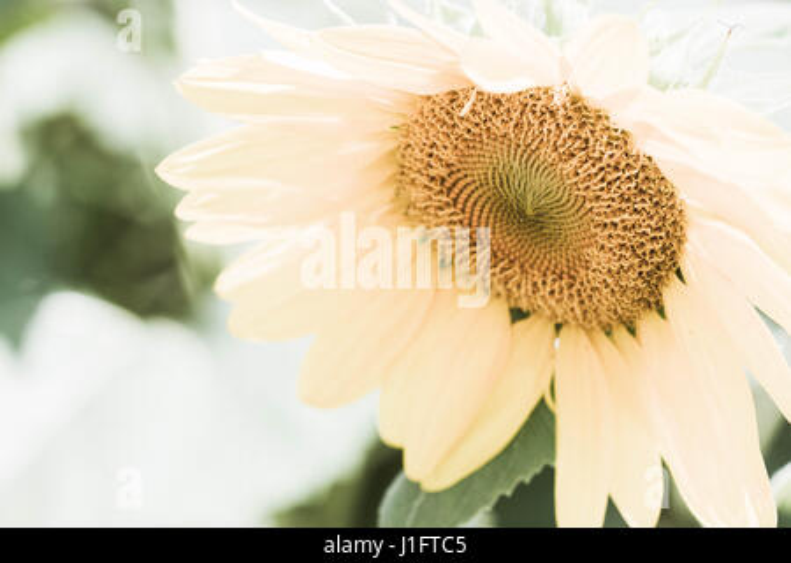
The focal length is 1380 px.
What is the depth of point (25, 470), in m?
0.501
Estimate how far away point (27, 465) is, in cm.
50.2
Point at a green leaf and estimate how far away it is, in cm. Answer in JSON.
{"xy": [475, 484], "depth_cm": 46.4}
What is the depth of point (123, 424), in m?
0.523
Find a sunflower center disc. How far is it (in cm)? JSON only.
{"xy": [545, 201], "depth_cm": 45.3}
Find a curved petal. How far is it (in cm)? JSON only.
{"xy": [703, 416], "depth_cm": 44.0}
